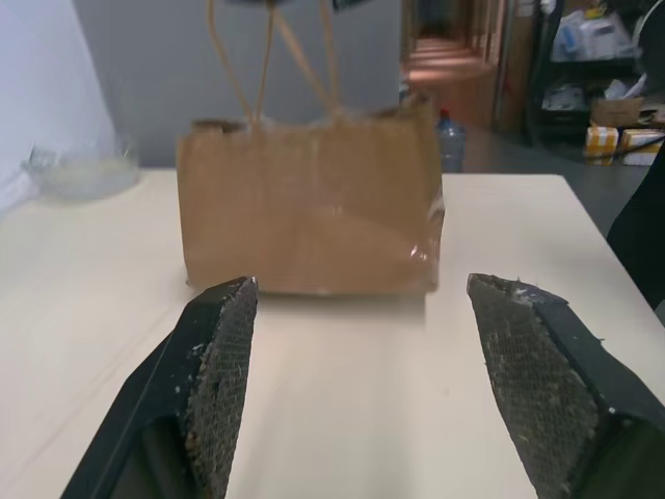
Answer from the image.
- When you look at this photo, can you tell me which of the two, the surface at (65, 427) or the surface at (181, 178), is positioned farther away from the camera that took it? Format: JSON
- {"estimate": "surface at (181, 178)"}
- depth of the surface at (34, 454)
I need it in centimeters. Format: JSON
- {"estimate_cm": 24}
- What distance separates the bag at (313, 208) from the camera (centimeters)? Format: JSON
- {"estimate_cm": 30}
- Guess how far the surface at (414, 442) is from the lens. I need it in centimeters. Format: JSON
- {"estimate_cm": 23}
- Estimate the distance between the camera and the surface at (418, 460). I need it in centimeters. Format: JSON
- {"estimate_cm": 22}
